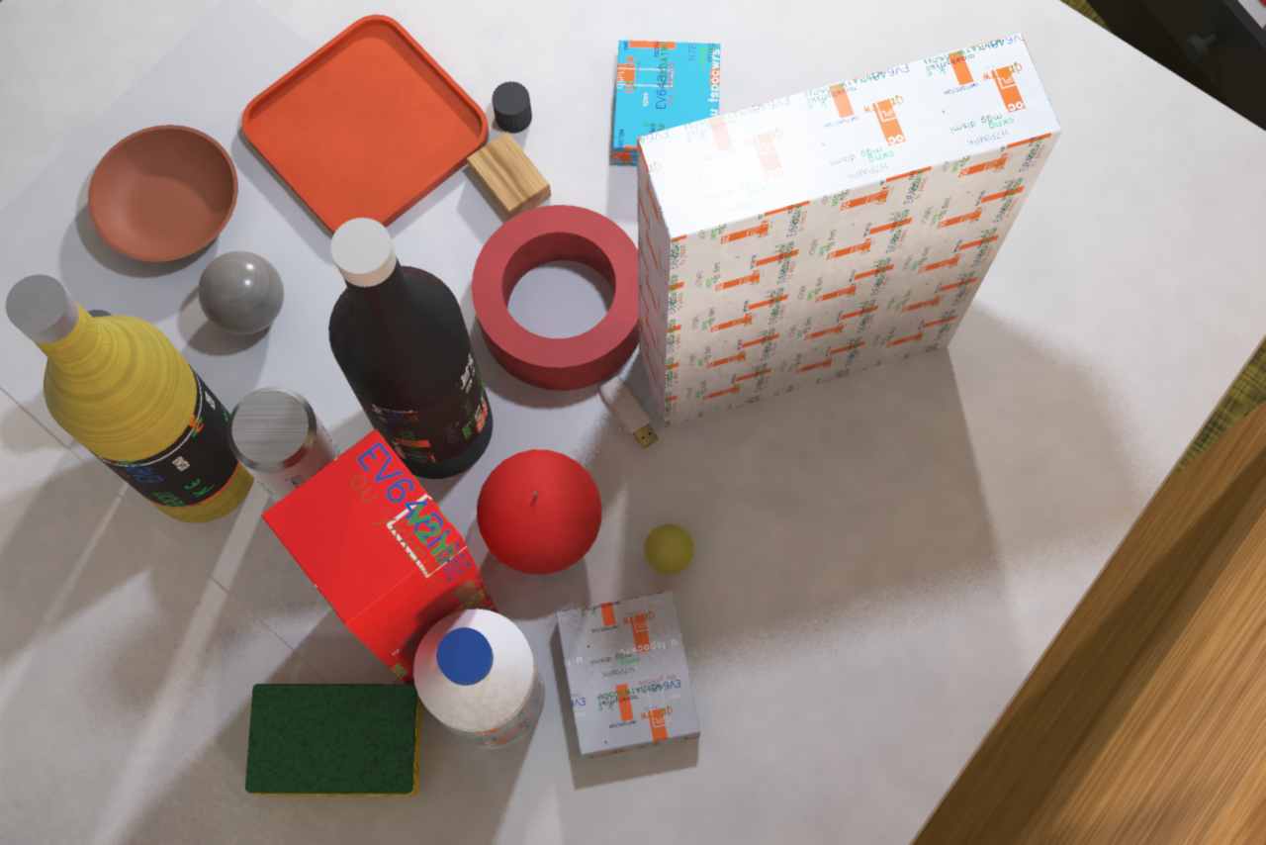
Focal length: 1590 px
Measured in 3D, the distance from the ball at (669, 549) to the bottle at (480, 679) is 7.5 inches.
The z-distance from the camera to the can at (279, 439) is 36.7 inches.
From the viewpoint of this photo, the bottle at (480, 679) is 34.2 inches away.
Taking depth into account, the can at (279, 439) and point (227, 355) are 7.2 inches apart.
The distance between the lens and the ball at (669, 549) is 40.0 inches.
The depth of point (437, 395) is 36.0 inches.
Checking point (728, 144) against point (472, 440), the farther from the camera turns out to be point (472, 440).
